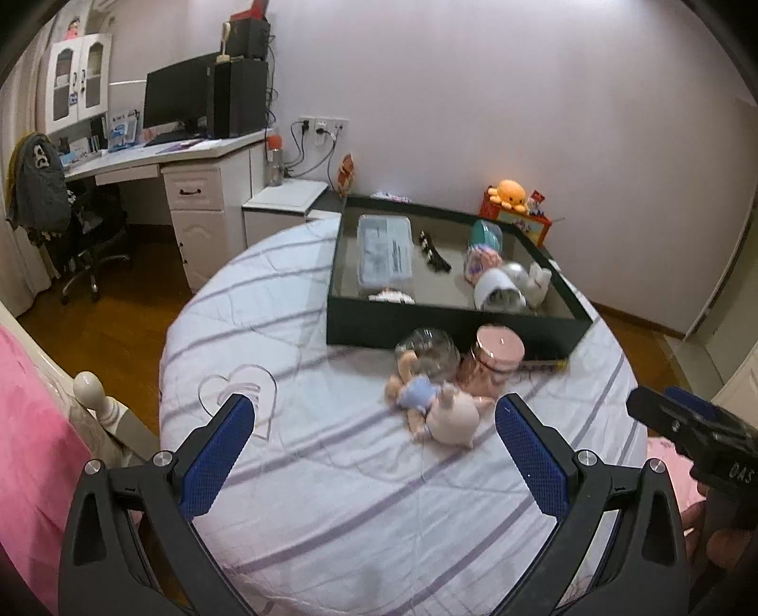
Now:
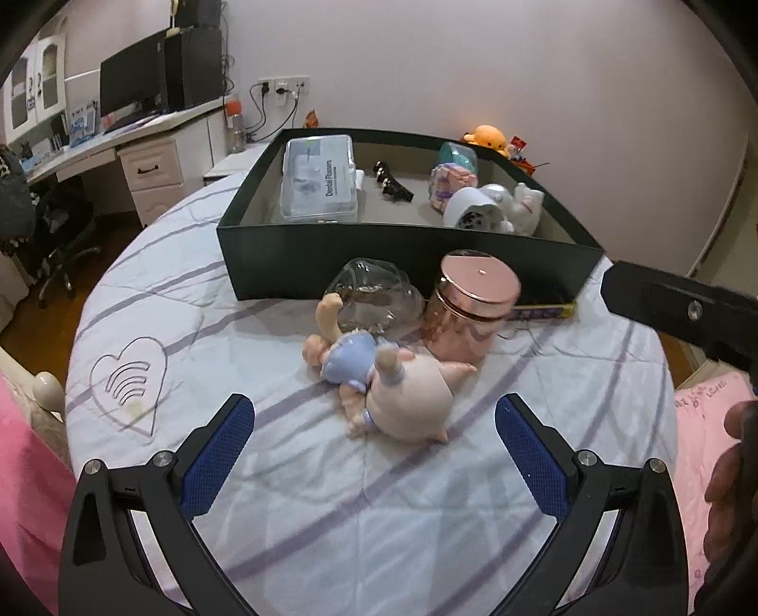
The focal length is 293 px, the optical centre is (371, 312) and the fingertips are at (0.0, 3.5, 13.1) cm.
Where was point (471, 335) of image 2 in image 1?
[491, 381]
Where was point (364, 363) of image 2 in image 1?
[426, 395]
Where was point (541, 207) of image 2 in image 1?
[549, 284]
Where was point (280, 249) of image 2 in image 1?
[369, 316]
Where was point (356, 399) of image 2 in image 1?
[418, 418]
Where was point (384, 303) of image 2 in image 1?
[435, 357]
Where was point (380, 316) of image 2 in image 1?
[431, 365]
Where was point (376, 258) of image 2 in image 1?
[435, 328]
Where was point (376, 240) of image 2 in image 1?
[435, 315]
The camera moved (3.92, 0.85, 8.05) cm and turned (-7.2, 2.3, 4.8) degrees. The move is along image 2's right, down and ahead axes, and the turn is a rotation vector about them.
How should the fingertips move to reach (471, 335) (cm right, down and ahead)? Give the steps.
Same point in image 1: (491, 381)
Lens distortion: small
With the camera's turn undone = (491, 381) rotated by (7.2, -2.3, -4.8) degrees = (479, 333)
Parallax in x = 479 − 471 = 8 px, too small to triangulate
Depth by eye ≈ 14.5 cm
Right of the camera ≈ 5.2 cm
Down from the camera ≈ 1.2 cm
Offset = (right, down, depth) − fingertips = (5.2, 1.2, 14.5) − (0.0, 3.5, 13.1) = (5.2, -2.3, 1.4) cm
Is that point where the fingertips would close? no
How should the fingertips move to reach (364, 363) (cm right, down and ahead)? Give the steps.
Same point in image 1: (426, 395)
Lens distortion: small
With the camera's turn undone = (426, 395) rotated by (7.2, -2.3, -4.8) degrees = (418, 352)
Parallax in x = 418 − 364 = 54 px
Pixels from centre = 418 − 371 = 47 px
Depth = (focal length × move right − pixels from centre × move ahead) ÷ parallax = (293 × 3.92 − 47 × 8.05) ÷ 54 = (1148.56 − 378.35) ÷ 54 = 770.21 ÷ 54 = 14.3 cm
Right of the camera = (x − centre x) × depth ÷ focal length = (364 − 371) × 14.3 ÷ 293 = -0.3 cm
Down from the camera = (y − centre y) × depth ÷ focal length = (363 − 312) × 14.3 ÷ 293 = 2.5 cm
Offset = (right, down, depth) − fingertips = (-0.3, 2.5, 14.3) − (0.0, 3.5, 13.1) = (-0.3, -1.0, 1.2) cm
Is that point where the fingertips would close? maybe
